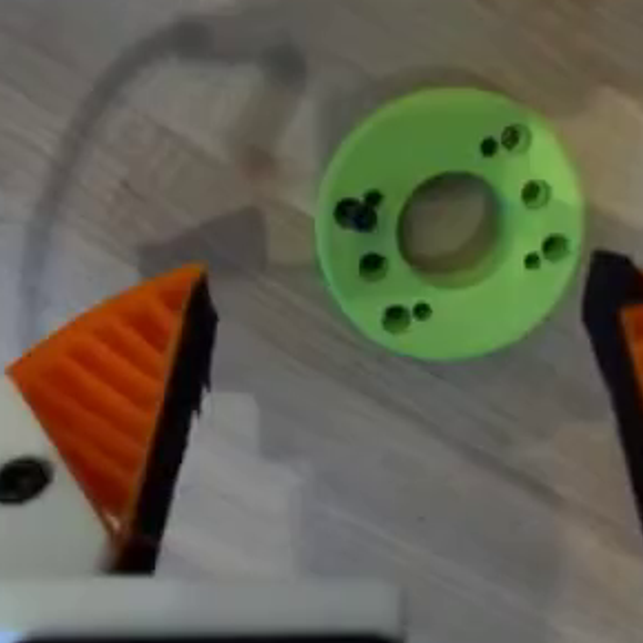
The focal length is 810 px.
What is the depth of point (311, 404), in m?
0.29
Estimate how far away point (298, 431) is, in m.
0.29
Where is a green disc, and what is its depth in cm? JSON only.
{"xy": [433, 309], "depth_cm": 26.6}
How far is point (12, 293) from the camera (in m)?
0.27
